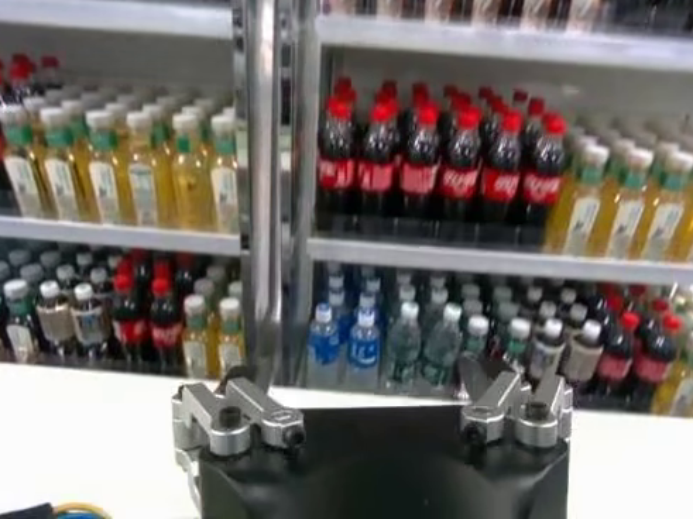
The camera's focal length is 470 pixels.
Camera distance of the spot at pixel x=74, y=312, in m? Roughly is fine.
0.91 m.
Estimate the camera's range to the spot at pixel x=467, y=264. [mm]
It's 822 mm away.
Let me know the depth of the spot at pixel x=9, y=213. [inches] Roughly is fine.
Around 34 in.
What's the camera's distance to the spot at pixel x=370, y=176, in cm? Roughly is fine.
About 79 cm from the camera.
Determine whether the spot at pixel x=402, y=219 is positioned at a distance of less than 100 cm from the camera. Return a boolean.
True
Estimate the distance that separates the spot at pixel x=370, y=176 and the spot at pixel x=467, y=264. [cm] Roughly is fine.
Straight line: 23 cm.
